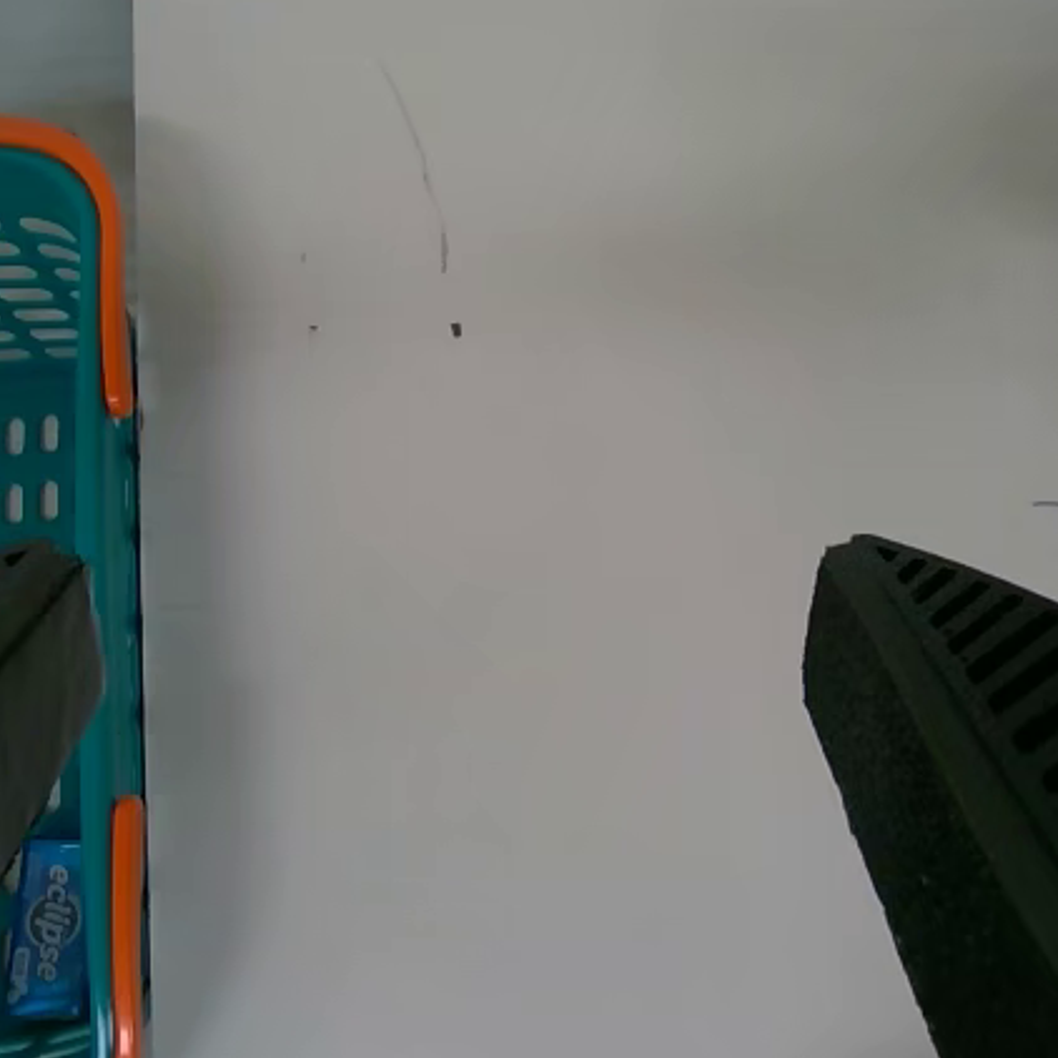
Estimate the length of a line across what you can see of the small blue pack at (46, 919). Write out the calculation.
True size ≈ 7.7 cm
Edge pixels: (46, 838), (46, 1019)
Size in pixels = 1019 - 838 = 181 px
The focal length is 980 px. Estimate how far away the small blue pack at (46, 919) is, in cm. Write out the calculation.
Distance = focal length · true size / size in pixels = 980 · 7.7 / 181 = 41.7 cm
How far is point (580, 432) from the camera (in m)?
0.393
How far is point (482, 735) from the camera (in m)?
0.361
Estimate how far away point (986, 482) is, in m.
0.396
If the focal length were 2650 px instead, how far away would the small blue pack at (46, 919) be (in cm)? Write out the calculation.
Distance = focal length · true size / size in pixels = 2650 · 7.7 / 181 = 112.7 cm
